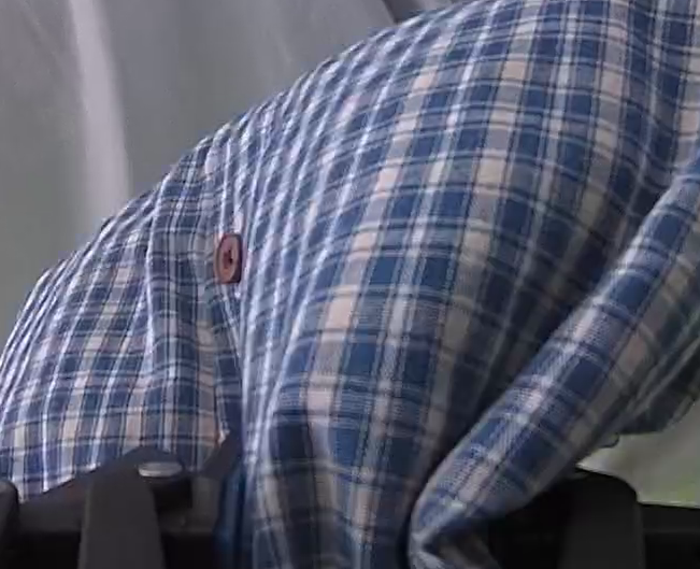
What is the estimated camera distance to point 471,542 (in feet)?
0.298

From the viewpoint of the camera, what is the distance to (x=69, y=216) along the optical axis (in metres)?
0.538

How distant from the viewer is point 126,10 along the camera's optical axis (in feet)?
1.487

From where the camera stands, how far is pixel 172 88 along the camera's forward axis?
465 mm

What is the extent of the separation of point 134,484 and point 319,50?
39.2 cm

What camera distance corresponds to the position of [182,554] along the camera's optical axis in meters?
0.093

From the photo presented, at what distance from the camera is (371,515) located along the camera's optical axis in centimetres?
9.2

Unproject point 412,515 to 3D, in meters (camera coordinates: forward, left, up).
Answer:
(0.092, -0.007, -0.027)

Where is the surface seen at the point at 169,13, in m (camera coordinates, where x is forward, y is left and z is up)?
(0.452, 0.109, 0.161)

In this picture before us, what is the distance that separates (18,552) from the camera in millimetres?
86

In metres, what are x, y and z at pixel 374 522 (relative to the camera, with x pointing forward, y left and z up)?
(0.092, -0.003, -0.028)

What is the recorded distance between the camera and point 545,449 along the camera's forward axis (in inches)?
3.62

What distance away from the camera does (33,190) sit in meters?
0.533
